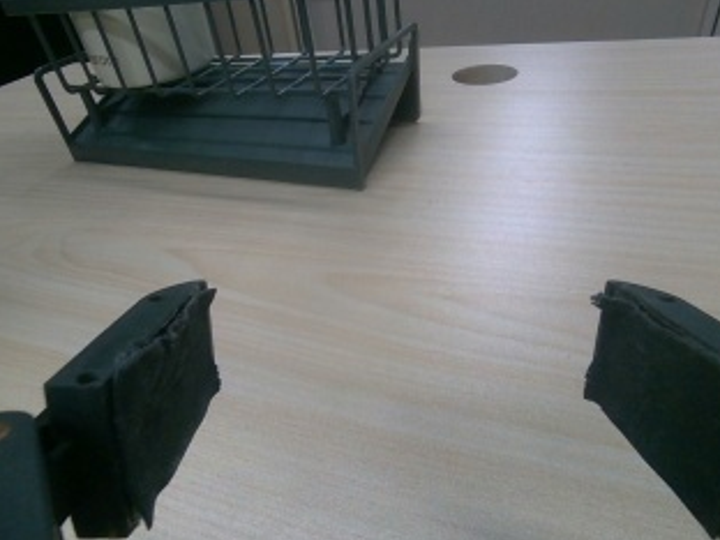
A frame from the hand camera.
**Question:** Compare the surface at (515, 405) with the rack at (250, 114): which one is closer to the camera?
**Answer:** The surface at (515, 405) is nearer.

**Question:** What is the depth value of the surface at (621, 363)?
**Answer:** It's about 8.8 cm away.

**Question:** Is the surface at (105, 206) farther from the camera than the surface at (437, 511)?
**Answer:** yes

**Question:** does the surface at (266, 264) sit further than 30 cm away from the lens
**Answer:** no

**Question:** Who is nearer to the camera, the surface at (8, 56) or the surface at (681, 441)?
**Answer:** The surface at (681, 441) is nearer.

